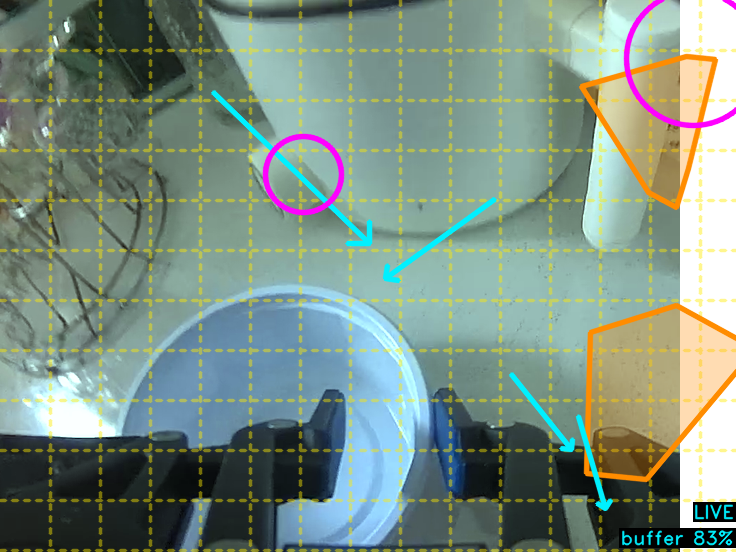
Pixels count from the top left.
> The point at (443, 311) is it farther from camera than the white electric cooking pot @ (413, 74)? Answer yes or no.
yes
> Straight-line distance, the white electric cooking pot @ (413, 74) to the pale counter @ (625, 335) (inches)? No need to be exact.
roughly 5 inches
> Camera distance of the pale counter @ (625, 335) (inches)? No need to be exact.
roughly 8 inches
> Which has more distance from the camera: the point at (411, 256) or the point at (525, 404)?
the point at (411, 256)
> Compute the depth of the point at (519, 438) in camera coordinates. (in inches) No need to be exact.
roughly 3 inches
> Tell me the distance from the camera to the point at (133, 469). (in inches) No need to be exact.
roughly 3 inches
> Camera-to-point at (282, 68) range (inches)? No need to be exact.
roughly 7 inches
